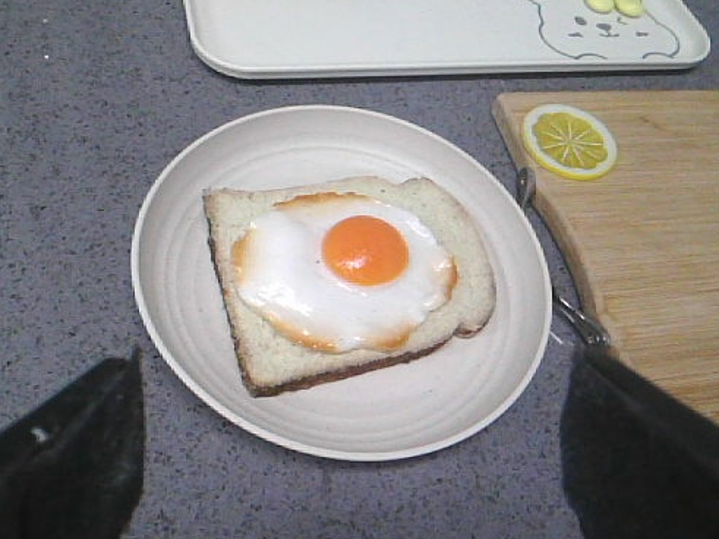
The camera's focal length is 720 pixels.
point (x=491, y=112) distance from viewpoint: 45.3 cm
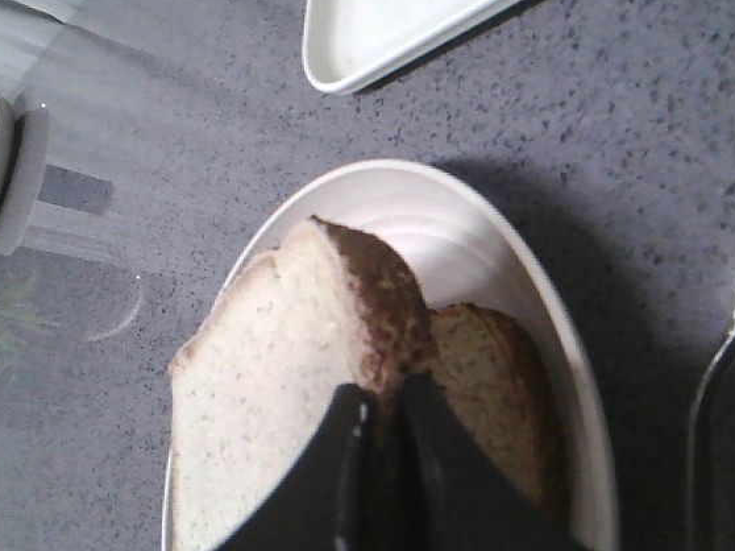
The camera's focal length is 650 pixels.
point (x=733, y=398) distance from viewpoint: 12.7 cm
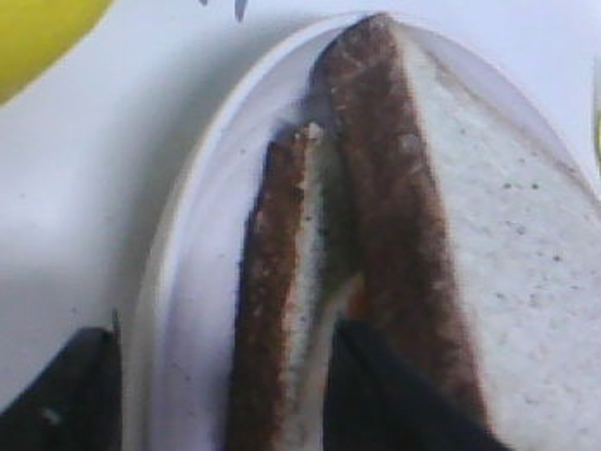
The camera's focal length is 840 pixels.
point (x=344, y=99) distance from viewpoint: 19.0 cm
